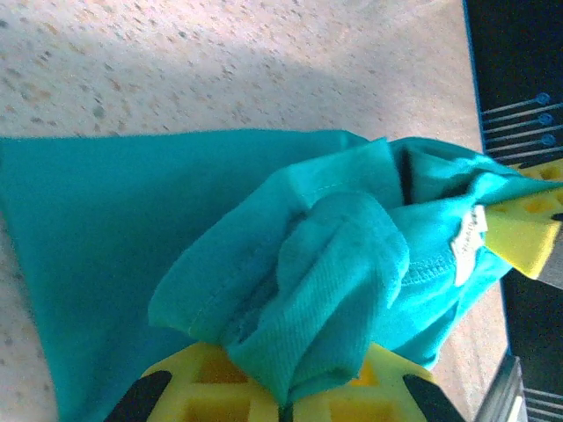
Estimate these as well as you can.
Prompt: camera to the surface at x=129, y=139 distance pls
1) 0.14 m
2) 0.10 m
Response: 1

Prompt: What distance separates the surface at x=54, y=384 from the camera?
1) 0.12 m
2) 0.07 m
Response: 1

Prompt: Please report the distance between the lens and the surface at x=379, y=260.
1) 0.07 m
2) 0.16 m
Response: 1

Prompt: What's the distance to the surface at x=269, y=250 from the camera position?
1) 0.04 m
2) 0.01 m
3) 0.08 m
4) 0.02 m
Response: 3

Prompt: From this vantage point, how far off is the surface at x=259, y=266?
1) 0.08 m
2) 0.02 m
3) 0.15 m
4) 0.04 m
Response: 1

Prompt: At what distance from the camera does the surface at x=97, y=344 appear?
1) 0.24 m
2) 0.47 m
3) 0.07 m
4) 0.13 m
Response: 4

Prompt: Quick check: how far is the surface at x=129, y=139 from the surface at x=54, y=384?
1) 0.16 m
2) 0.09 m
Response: 2

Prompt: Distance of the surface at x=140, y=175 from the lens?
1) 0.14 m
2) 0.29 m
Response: 1

